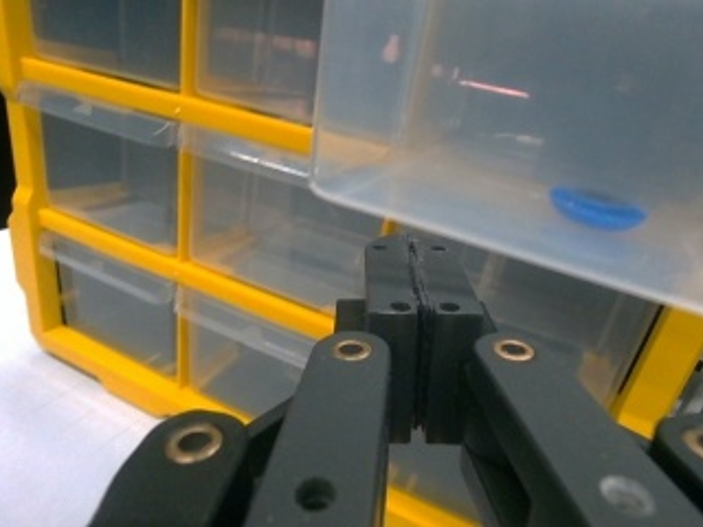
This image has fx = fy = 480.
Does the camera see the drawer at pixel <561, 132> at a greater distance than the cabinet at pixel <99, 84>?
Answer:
no
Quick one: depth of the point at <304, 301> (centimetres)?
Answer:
25.7cm
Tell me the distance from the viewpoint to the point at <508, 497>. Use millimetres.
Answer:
69mm
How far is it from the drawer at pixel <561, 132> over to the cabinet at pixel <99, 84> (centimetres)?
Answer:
24.1cm
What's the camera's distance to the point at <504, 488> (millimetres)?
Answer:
71mm
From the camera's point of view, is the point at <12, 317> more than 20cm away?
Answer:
yes
